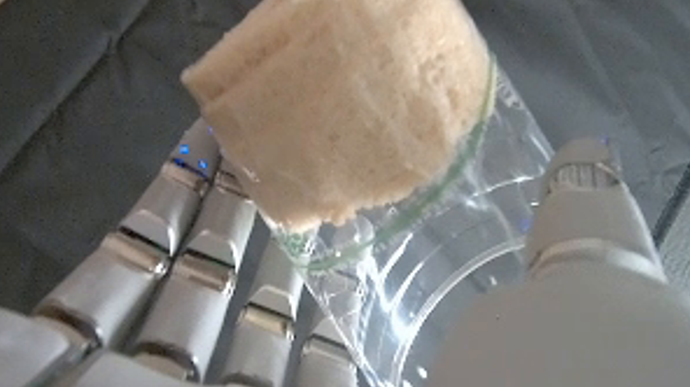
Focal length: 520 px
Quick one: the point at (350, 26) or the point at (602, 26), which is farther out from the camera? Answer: the point at (602, 26)
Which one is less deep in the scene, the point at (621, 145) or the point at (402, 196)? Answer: the point at (402, 196)
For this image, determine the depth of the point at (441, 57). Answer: 3.9 inches
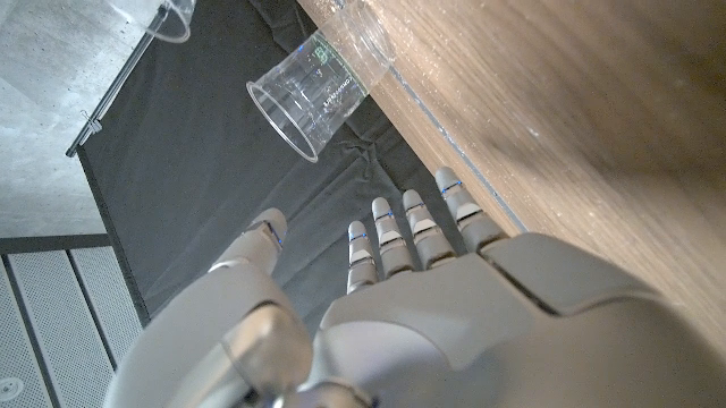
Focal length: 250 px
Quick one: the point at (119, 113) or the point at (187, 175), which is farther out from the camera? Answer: the point at (119, 113)
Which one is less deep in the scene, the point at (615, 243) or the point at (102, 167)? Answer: the point at (615, 243)
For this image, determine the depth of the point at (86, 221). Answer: 51.4 inches
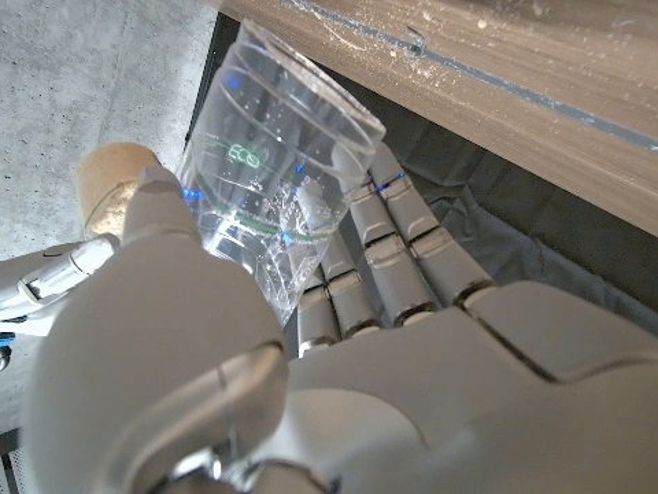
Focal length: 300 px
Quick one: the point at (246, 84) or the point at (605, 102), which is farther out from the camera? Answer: the point at (605, 102)
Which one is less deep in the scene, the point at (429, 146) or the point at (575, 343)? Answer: the point at (575, 343)
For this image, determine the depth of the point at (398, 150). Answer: 22.3 inches
